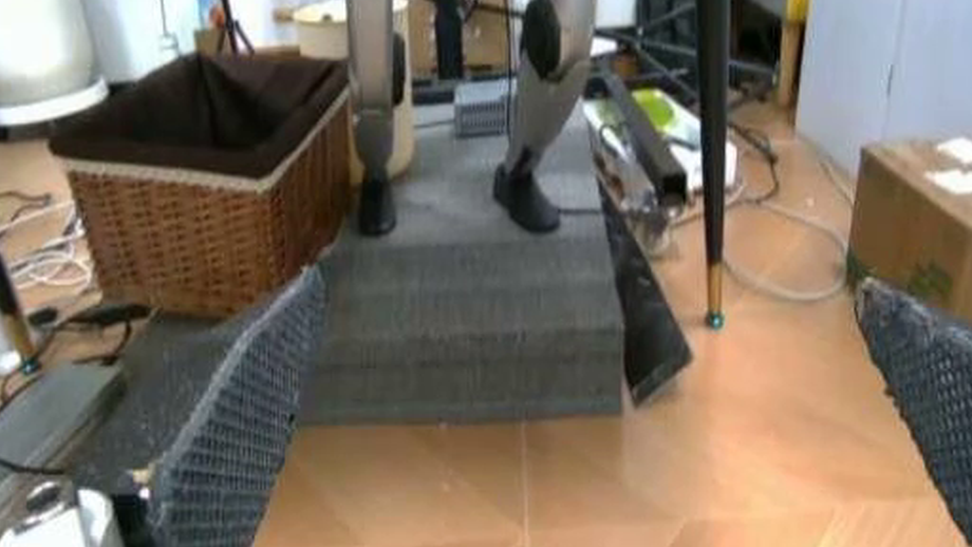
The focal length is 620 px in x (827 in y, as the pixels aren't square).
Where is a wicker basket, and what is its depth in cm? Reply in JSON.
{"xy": [183, 240], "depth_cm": 88.6}
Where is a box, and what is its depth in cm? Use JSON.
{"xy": [959, 228], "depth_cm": 83.6}
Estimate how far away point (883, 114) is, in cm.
131.0
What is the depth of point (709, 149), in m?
0.90
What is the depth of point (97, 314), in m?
1.17
